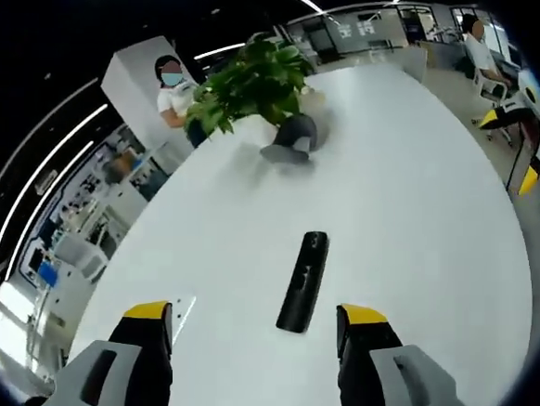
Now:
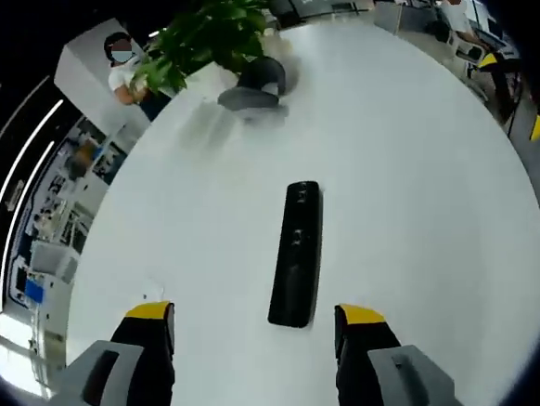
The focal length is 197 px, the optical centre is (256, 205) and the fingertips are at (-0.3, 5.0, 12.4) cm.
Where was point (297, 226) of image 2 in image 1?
[307, 263]
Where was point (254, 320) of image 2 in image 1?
[263, 326]
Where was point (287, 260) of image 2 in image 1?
[296, 284]
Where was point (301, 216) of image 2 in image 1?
[311, 256]
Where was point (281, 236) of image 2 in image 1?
[295, 268]
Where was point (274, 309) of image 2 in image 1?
[281, 318]
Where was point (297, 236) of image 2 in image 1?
[306, 270]
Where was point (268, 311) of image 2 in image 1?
[277, 318]
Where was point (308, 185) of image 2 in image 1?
[319, 235]
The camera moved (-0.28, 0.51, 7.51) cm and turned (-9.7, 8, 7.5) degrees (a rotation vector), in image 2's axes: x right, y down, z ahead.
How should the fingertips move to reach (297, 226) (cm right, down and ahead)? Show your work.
In image 1: (307, 263)
Lens distortion: too large to triangulate
Estimated depth ~ 19.6 cm
Right of the camera = (x - centre x) * depth / focal length = (297 - 256) * 19.6 / 197 = 4.1 cm
Down from the camera = (y - centre y) * depth / focal length = (226 - 205) * 19.6 / 197 = 2.1 cm
Offset = (right, down, depth) - fingertips = (4.1, 2.1, 19.6) - (-0.3, 5.0, 12.4) = (4.4, -2.9, 7.2) cm
Between the fingers? no
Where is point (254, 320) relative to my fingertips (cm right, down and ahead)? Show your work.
In image 1: (263, 326)
Lens distortion: too large to triangulate
Estimated depth ~ 17.5 cm
Right of the camera ~ -0.2 cm
Down from the camera ~ 11.6 cm
Offset = (right, down, depth) - fingertips = (-0.2, 11.6, 17.5) - (-0.3, 5.0, 12.4) = (0.1, 6.6, 5.1) cm
Between the fingers? no
